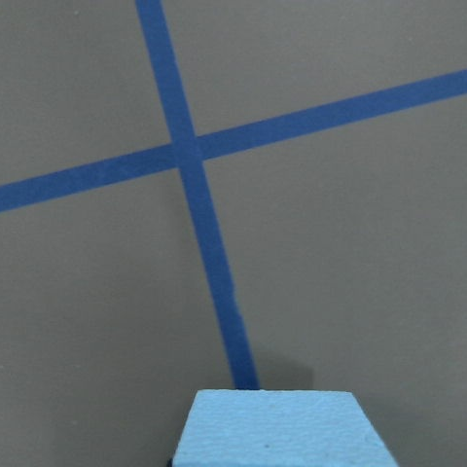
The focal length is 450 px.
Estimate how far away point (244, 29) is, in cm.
18.3
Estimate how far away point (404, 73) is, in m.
0.188
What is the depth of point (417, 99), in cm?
18.9
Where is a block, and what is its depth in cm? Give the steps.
Location: (236, 428)
Opposite edges: (184, 428), (373, 428)
Size in pixels = 373 - 184 = 189 px
Actual size ≈ 5.7 cm
Depth = focal length × actual size / size in pixels = 450 × 5.7 / 189 = 13.6 cm
